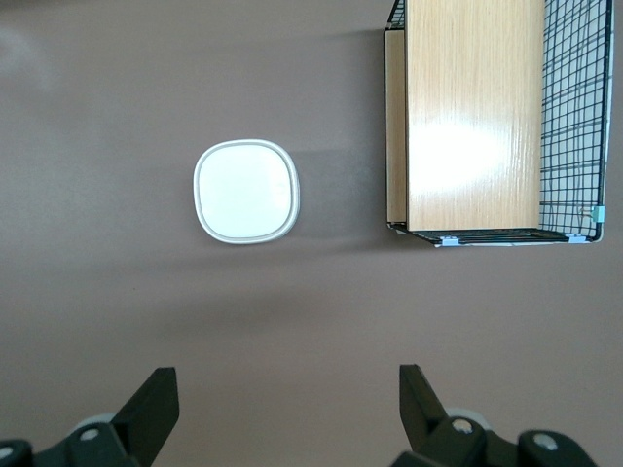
Estimate how far from the lens pixel (182,77) is. Answer in a sentence.
=> The depth is 58.9 cm.
Estimate how far from the lens pixel (510,449) is. Answer in a sentence.
=> The depth is 9.4 cm.
Estimate how far from the lens pixel (128,231) is. Answer in a sentence.
=> The depth is 61.6 cm.
